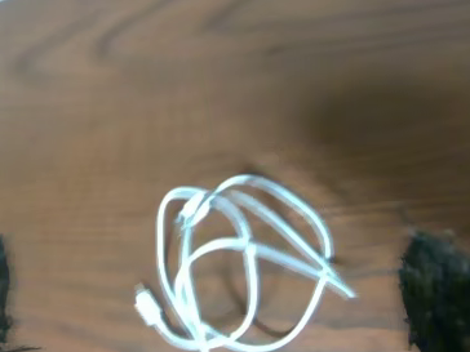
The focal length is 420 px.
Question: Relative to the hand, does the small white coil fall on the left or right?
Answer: right

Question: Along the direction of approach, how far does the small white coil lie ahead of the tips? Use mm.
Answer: 165

